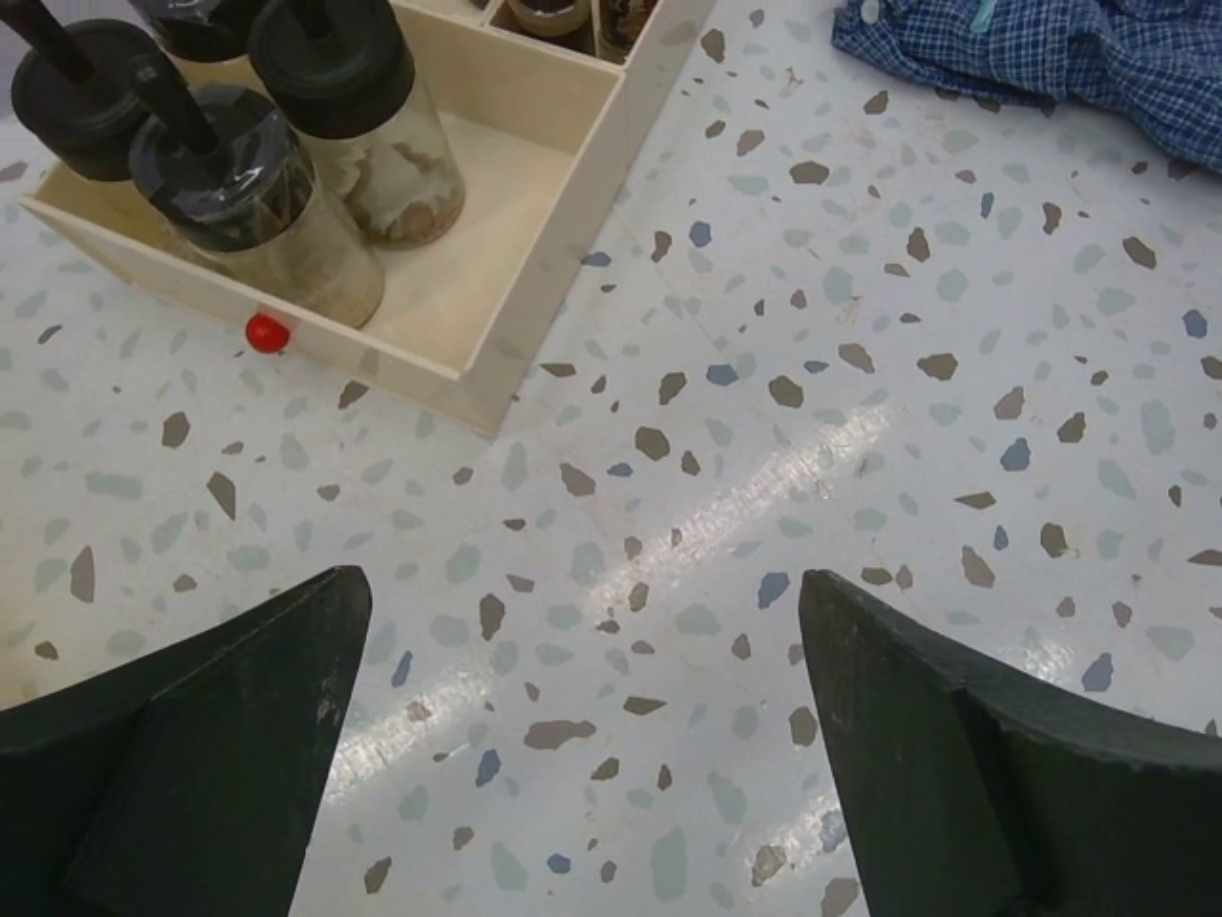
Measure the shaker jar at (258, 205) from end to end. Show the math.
Actual span ≈ 14.4 cm
Opposite edges: (134, 68), (363, 321)
Apparent span = sqrt((363 - 134)^2 + (321 - 68)^2) = 341 px
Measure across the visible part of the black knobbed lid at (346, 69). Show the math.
Actual span ≈ 6.3 cm
Opposite edges: (254, 69), (415, 69)
Apparent span = 415 - 254 = 161 px
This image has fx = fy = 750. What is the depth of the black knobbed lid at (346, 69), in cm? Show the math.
Distance from the camera = focal length * actual span / apparent span = 750 * 6.3 / 161 = 29.3 cm
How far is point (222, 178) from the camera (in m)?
0.279
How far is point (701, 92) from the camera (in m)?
0.423
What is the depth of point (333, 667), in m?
0.129
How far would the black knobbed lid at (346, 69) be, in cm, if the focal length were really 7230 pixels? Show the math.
Distance from the camera = focal length * actual span / apparent span = 7230 * 6.3 / 161 = 282.9 cm
